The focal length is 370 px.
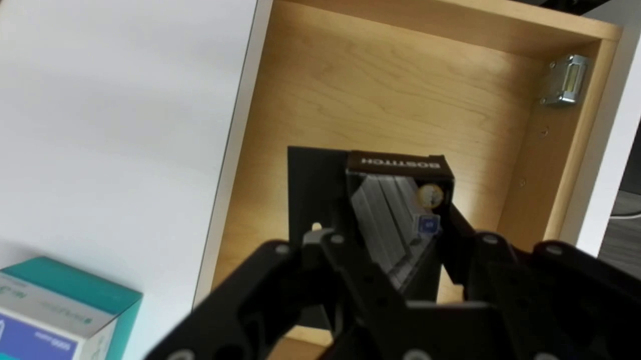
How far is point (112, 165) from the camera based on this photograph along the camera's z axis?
0.241 meters

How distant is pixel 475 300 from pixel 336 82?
307 mm

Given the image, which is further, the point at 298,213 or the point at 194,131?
the point at 194,131

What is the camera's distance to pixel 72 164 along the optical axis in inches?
9.51

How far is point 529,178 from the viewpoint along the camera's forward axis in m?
0.354

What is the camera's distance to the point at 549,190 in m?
0.319

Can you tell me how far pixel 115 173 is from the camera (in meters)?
0.241

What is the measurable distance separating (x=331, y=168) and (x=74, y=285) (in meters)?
0.178

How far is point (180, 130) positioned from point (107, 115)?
4.8 cm

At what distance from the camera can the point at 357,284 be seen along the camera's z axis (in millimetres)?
95

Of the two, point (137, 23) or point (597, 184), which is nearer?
point (137, 23)

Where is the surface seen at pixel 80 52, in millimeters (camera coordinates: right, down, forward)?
(-155, -82, 234)

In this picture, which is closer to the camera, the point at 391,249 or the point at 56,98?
the point at 391,249

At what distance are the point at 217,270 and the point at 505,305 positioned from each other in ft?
1.199

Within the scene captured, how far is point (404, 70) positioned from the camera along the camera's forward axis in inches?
14.93

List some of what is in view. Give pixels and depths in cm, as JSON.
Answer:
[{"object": "dark flat panel", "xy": [317, 187], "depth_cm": 18.7}, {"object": "metal fitting", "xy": [565, 82], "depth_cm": 31.4}]

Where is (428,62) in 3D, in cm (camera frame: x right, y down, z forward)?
(10.7, -12.2, 37.8)

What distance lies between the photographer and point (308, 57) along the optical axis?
0.381 m
